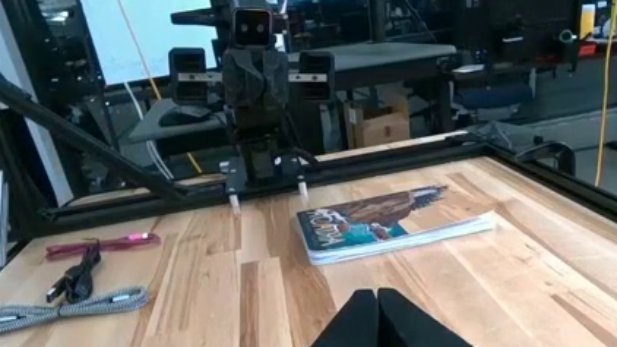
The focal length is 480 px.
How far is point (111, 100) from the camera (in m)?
3.065
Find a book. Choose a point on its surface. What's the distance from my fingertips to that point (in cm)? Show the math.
Where the fingertips would meet: at (381, 306), depth ≈ 10.9 cm
Book: at (424, 215), depth ≈ 57.4 cm
Ahead = object depth - fingertip depth = 57.4 - 10.9 = 46.5 cm
Right of the fingertips ≈ 9.7 cm
Down from the fingertips ≈ -2.9 cm
Straight-line distance = √(ahead² + right² + down²) = √(46.5² + 9.7² + (-2.9)²) = 47.6 cm
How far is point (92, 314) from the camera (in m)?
0.472
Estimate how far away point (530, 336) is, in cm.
36.2
